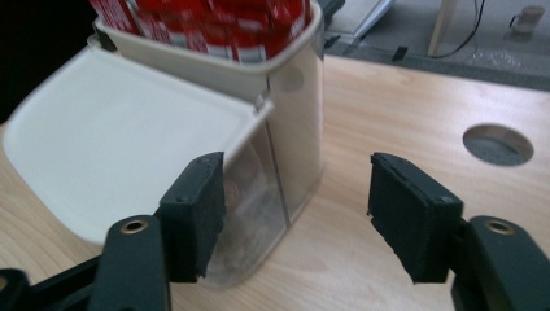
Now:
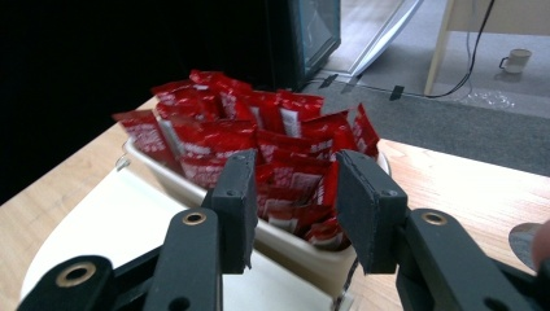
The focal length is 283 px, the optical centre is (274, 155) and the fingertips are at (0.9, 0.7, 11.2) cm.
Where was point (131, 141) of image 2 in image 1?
[100, 17]
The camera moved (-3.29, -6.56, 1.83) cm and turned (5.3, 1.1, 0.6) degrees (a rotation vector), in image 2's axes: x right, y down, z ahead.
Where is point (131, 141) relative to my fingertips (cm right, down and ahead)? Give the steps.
Same point in image 1: (100, 17)
Lens distortion: small
Without the rotation = (100, 17) rotated by (-5.3, -1.1, -0.6) degrees = (98, 48)
Parallax in y = 48 - 141 = -93 px
Pixels from centre = 48 - 155 = -107 px
Depth = (focal length * move down - pixels from centre * move ahead) / parallax = (283 * (-6.56) - (-107) * 1.83) / (-93) = (-1856.48 - (-195.81)) / (-93) = -1660.67 / (-93) = 17.9 cm
Right of the camera = (x - centre x) * depth / focal length = (131 - 274) * 17.9 / 283 = -9.0 cm
Down from the camera = (y - centre y) * depth / focal length = (141 - 155) * 17.9 / 283 = -0.9 cm
Offset = (right, down, depth) - fingertips = (-9.0, -0.9, 17.9) - (0.9, 0.7, 11.2) = (-9.9, -1.6, 6.7) cm
Between the fingers? no
